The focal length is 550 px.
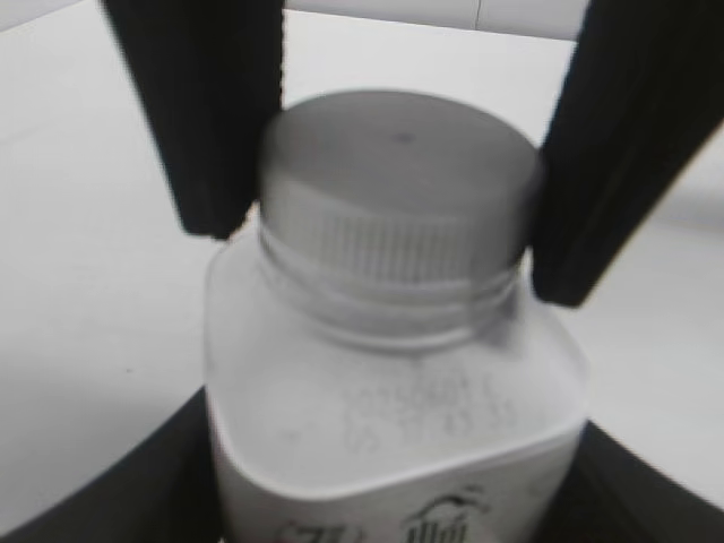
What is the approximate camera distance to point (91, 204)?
10.64 inches

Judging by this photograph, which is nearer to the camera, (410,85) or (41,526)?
(41,526)

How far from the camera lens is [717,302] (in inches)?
9.51

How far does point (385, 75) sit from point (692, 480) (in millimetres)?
341

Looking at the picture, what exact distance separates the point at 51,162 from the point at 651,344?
0.302m

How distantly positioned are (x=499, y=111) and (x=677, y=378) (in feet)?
0.767

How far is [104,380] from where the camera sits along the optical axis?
188 millimetres

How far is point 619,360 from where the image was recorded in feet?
0.695

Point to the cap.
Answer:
[399,186]

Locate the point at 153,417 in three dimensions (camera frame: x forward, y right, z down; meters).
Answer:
(0.178, -0.066, 0.052)

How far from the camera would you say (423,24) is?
55.4 cm

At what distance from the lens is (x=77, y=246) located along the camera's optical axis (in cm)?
24.5

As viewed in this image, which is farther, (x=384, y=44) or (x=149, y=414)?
(x=384, y=44)

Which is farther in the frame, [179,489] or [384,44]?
[384,44]

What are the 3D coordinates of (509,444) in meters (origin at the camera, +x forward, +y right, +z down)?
(0.080, 0.021, 0.027)

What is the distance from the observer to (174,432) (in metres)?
0.093

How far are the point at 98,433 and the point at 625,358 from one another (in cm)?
18.5

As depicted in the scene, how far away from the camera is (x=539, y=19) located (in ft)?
1.767
